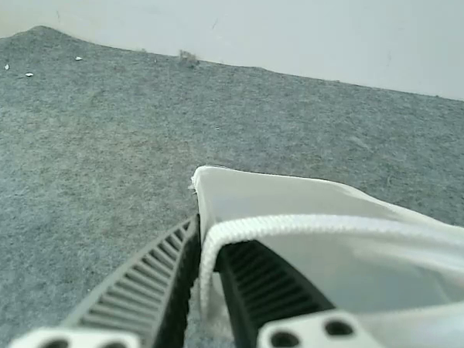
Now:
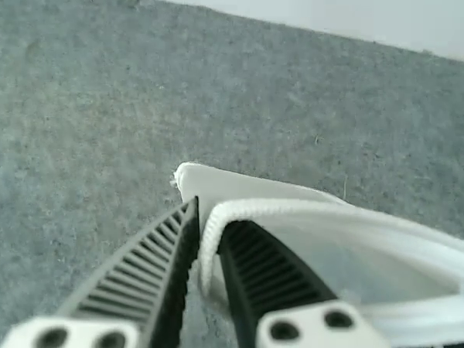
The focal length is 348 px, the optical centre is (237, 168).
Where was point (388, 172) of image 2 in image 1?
out of view
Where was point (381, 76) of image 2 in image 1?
[452, 124]
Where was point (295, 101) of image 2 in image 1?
[359, 144]
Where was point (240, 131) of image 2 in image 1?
[301, 169]
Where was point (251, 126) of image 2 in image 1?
[312, 164]
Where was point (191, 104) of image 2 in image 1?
[246, 143]
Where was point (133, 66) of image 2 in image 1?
[189, 111]
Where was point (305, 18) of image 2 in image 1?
[362, 74]
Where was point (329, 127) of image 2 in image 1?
[401, 169]
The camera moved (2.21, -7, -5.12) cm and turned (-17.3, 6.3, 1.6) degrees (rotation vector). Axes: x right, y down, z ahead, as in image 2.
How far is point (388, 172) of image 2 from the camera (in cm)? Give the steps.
Same point in image 1: out of view, so can't triangulate
Depth by eye ≈ 41.7 cm
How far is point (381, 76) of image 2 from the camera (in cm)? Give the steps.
Same point in image 1: (452, 124)
Lens distortion: small
Corrected for the turn = (452, 124) rotated by (17.3, -6.3, -1.6) degrees = (415, 10)
Disparity in y = 10 - 76 = -66 px
Pixels from centre = 10 - 168 = -158 px
Depth = (focal length × move down - pixels from centre × move ahead) / disparity = (348 × (-7) - (-158) × (-5.12)) / (-66) = (-2436 - 808.96) / (-66) = -3244.96 / (-66) = 49.2 cm
